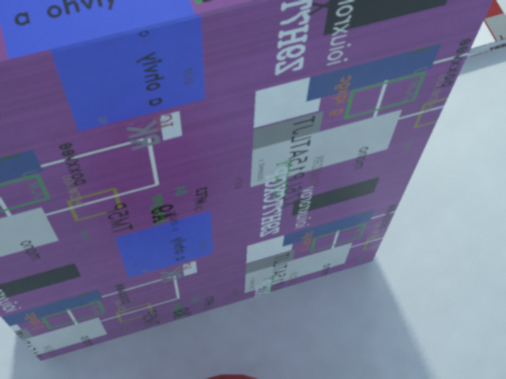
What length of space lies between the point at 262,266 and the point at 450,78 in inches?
6.89

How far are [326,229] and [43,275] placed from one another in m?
0.15

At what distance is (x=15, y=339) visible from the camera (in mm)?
486

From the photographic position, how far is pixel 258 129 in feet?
1.01

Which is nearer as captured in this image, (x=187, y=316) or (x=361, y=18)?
(x=361, y=18)

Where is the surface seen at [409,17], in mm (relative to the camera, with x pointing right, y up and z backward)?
(52, 57, -271)

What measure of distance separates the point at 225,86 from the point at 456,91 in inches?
13.17

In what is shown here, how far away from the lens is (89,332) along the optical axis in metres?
0.46

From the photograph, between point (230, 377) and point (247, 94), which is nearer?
point (247, 94)

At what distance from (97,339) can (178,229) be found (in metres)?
0.14

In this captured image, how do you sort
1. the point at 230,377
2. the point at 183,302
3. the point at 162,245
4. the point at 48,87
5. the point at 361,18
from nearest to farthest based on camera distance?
1. the point at 48,87
2. the point at 361,18
3. the point at 162,245
4. the point at 230,377
5. the point at 183,302

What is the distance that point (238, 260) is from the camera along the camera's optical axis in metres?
0.43

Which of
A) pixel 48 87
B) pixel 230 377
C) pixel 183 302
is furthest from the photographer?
pixel 183 302

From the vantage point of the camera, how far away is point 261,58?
0.868ft

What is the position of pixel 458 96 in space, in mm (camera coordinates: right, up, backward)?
(144, 65, -567)

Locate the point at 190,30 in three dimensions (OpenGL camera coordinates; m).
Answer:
(-0.019, 0.047, -0.239)

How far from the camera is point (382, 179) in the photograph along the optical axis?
1.291 ft

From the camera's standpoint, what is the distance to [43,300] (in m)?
0.40

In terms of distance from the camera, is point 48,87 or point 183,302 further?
point 183,302

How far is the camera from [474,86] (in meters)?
0.57

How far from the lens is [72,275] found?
378mm

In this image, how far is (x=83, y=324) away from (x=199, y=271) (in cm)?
7.5

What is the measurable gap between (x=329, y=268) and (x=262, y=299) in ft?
0.15
